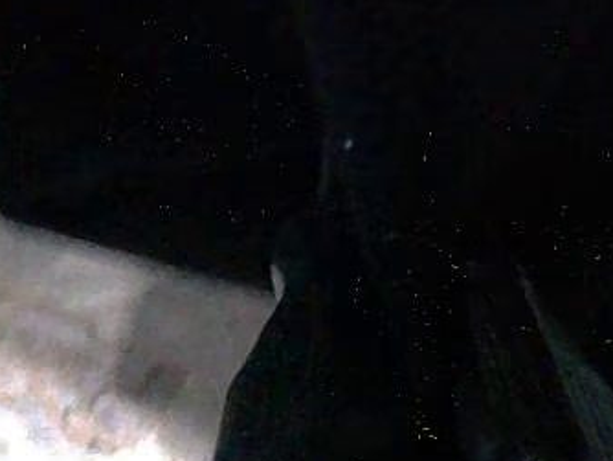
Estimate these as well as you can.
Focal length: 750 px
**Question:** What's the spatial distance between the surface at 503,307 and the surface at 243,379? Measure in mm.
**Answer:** 26

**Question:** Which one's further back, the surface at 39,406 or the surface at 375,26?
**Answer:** surface at 39,406

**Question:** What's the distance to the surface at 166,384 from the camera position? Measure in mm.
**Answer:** 837

